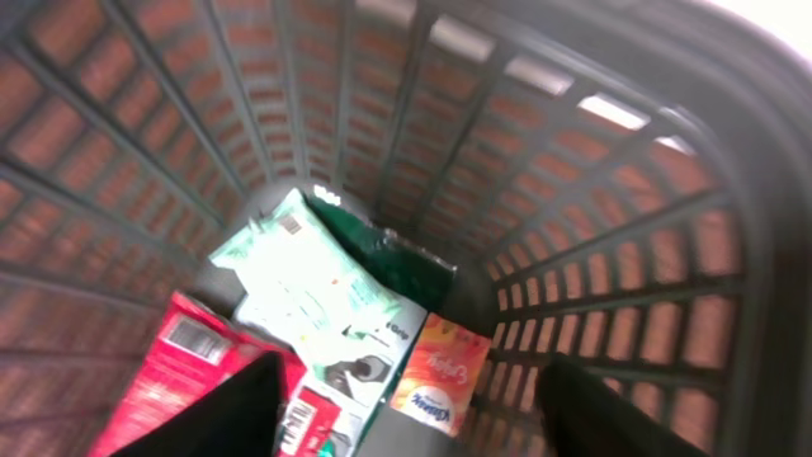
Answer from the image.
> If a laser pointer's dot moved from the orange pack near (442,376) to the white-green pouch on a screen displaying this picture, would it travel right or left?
left
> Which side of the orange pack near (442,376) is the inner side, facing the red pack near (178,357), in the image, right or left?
left
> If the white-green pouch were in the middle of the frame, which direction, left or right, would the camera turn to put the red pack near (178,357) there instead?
left
